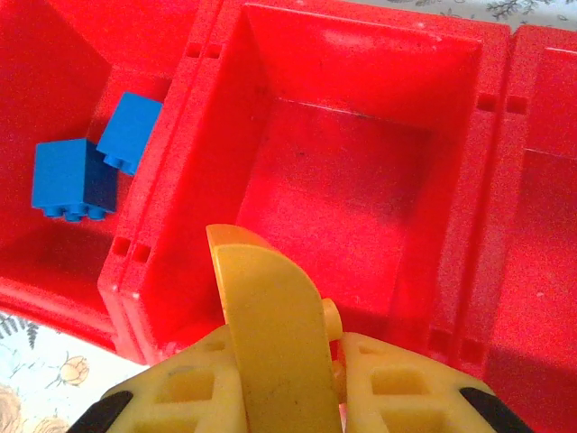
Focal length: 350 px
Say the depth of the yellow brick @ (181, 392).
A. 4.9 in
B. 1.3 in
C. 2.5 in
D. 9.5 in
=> C
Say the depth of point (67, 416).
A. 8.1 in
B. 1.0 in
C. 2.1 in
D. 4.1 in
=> A
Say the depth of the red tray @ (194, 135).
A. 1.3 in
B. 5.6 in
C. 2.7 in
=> B
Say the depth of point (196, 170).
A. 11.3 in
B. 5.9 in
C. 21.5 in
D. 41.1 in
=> B
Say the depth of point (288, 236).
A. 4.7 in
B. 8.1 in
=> B
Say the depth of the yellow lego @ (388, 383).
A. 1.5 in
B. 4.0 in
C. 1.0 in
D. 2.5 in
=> D
